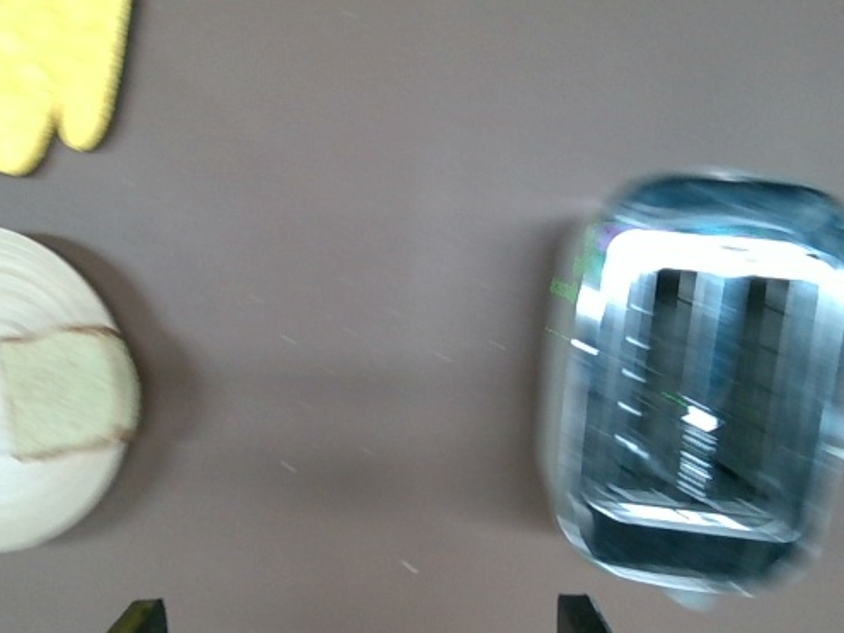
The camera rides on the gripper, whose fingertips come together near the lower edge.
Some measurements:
* **left or right from the fingertips to the toaster:** Right.
* **fingertip plane to the toaster:** 23 cm.
